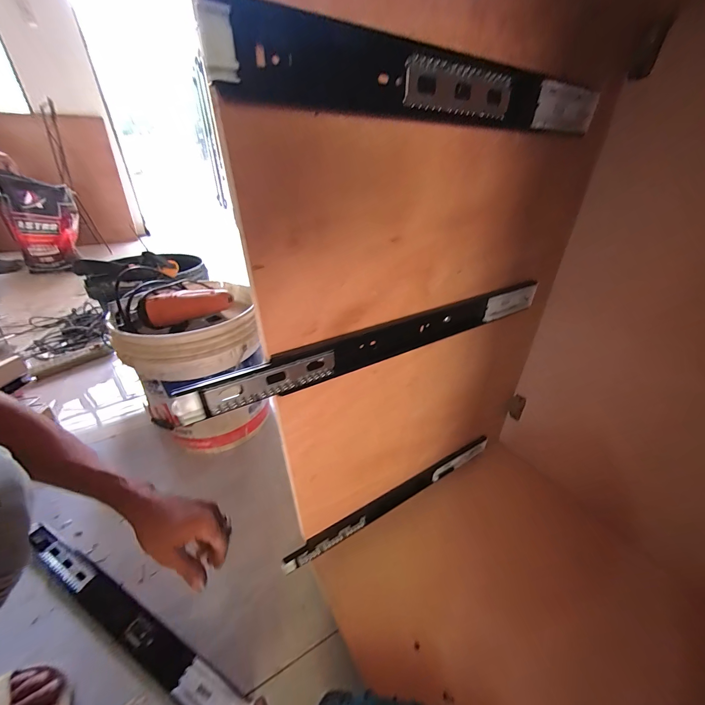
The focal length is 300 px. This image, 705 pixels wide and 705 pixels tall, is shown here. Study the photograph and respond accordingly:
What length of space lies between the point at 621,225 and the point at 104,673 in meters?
0.990

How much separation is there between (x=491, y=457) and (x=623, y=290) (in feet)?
1.256

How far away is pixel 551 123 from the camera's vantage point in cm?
31.5

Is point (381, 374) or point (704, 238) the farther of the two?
point (704, 238)

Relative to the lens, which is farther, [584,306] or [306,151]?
[584,306]

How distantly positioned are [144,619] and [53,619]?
0.453 feet

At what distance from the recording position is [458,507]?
553mm

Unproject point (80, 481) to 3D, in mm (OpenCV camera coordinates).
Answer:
(-318, 151, 354)

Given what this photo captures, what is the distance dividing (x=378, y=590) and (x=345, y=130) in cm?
59.3

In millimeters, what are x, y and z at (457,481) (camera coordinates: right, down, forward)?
(205, 252, 591)

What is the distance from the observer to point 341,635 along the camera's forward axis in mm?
435

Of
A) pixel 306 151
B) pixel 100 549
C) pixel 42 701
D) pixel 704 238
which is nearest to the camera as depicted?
pixel 306 151

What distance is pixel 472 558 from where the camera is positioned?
1.589 ft

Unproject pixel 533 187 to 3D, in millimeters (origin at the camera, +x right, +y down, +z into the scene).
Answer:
(212, -194, 356)

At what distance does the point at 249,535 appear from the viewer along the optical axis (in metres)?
0.545

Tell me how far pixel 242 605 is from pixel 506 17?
2.462ft

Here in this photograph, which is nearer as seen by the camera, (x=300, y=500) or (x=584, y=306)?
(x=300, y=500)

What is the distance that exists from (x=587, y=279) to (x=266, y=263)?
565 millimetres

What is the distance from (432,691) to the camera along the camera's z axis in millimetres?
365

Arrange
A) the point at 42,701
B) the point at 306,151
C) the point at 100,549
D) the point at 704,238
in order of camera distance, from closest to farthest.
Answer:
the point at 306,151
the point at 42,701
the point at 704,238
the point at 100,549

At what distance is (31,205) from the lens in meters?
1.827

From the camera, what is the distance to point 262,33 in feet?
0.533

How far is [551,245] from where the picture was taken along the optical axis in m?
0.428
